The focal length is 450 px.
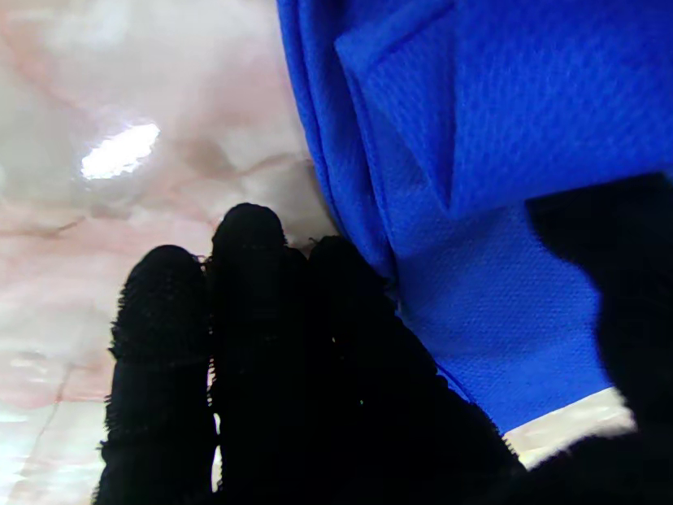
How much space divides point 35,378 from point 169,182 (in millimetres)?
141

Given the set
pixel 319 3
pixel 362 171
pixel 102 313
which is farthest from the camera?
pixel 102 313

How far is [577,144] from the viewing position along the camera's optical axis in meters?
0.062

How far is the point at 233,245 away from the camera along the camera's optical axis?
4.05 inches

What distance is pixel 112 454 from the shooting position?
85 mm

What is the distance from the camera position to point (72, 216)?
12.4 cm

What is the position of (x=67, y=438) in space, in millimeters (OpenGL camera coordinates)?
(-153, -106, -260)

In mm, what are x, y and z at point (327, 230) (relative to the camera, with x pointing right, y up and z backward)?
(-2, 6, -130)

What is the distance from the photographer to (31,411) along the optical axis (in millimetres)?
228

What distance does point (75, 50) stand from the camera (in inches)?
3.48

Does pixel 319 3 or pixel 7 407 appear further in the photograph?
pixel 7 407

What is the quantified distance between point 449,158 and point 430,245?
5.4cm

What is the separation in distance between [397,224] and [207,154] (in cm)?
5.0

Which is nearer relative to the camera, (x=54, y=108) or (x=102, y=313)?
(x=54, y=108)

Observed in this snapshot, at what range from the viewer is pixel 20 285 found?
0.147 m

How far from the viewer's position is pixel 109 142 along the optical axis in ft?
0.346

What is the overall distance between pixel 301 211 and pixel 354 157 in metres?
0.026

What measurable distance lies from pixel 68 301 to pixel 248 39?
0.115 m

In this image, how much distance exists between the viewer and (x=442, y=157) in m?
0.069

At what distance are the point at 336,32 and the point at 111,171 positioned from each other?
66 mm

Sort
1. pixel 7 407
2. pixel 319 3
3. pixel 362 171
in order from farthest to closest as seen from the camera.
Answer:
1. pixel 7 407
2. pixel 362 171
3. pixel 319 3

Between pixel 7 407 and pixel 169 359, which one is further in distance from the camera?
pixel 7 407

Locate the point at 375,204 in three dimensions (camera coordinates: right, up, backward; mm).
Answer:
(11, 13, -116)
